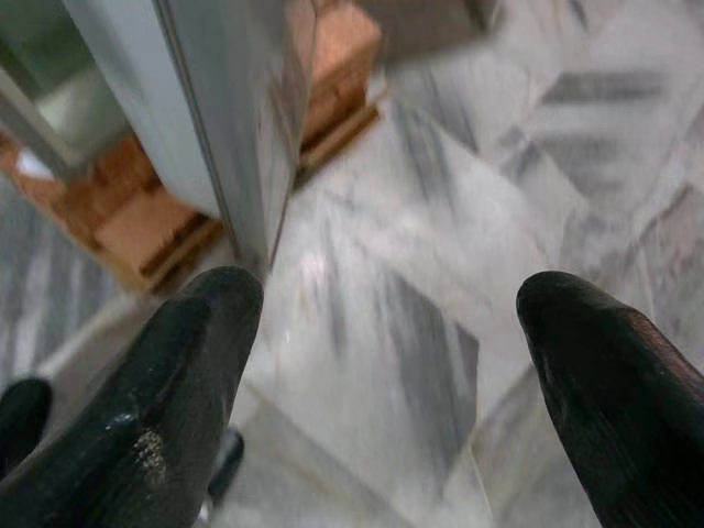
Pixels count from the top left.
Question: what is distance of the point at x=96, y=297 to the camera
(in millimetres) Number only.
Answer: 707

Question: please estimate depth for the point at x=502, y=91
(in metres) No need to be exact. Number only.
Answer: 0.98

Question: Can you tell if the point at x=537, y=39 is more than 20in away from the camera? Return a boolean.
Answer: true

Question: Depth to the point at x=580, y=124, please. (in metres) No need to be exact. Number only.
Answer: 0.99

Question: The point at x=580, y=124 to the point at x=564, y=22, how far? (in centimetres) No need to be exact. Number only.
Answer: 29

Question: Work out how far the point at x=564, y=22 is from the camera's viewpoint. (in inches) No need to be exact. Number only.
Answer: 42

